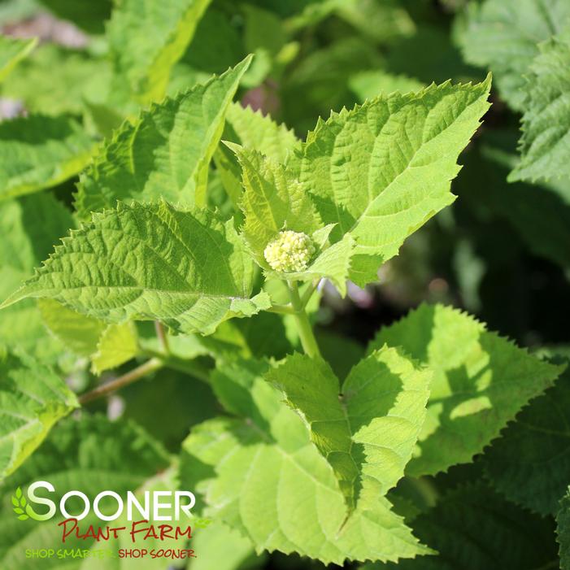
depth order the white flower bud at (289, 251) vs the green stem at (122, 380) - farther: The green stem.
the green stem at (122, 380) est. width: 5 mm.
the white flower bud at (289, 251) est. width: 18 mm.
